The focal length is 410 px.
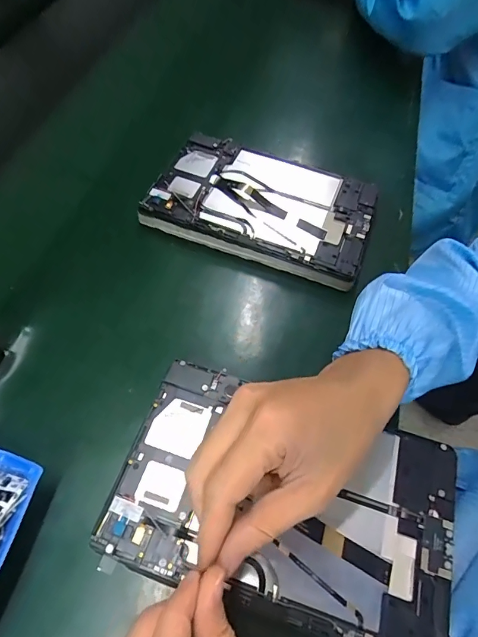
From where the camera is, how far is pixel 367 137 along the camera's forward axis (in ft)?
2.81

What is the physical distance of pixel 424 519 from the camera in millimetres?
295

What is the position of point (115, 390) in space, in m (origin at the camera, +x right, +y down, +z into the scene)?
(-0.111, 0.064, 0.364)

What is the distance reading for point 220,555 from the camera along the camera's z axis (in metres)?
0.21

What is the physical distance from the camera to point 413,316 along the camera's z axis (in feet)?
0.94

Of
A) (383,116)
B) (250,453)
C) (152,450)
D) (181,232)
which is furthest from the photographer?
(383,116)

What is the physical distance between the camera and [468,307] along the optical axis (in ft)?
1.01

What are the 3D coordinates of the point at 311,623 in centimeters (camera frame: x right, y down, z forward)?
(4.6, 19.6, 26.2)

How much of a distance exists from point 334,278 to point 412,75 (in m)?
0.48

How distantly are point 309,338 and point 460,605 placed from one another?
238 mm

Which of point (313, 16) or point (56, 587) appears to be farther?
point (313, 16)

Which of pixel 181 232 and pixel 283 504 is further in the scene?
pixel 181 232

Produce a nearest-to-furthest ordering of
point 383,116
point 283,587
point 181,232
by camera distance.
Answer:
point 283,587, point 181,232, point 383,116

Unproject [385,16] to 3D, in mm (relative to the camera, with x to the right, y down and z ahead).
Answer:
(217, -447, 604)

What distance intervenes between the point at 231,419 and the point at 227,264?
0.876 ft

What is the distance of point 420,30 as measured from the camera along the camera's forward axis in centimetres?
55.1

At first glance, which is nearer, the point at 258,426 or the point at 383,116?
the point at 258,426

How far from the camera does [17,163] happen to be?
1.889 feet

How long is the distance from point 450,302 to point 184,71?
990 mm

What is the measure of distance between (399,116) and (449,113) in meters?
0.08

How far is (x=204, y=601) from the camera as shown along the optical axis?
0.19 m

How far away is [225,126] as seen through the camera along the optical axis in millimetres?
1083

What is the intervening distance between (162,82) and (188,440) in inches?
42.89
